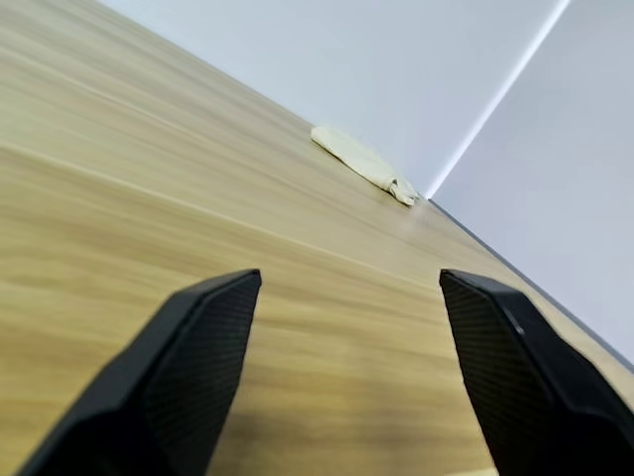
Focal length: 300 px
Is the spot at (464,82) farther from the camera than the spot at (22,444)? yes
Judging from the image, how far is the spot at (331,106) from the spot at (387,41)? Best guess: 16.2 centimeters.
The spot at (260,74) is how far from the camera? About 59.3 centimeters from the camera.
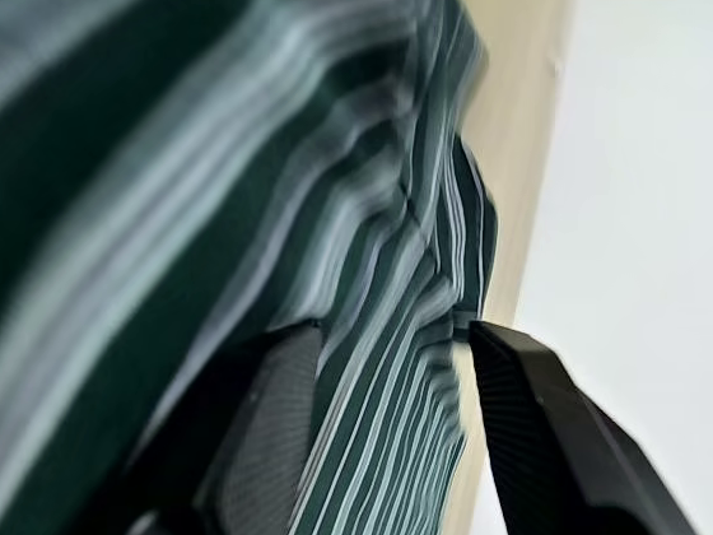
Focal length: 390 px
Is the spot at (382,326) farther from the camera than the spot at (27,173)? yes
Judging from the image, how far is the spot at (27,173) from the spot at (382,326)? Best guess: 10.7 centimeters.
The spot at (130,294) is how far from the camera? About 7.4 centimeters from the camera.
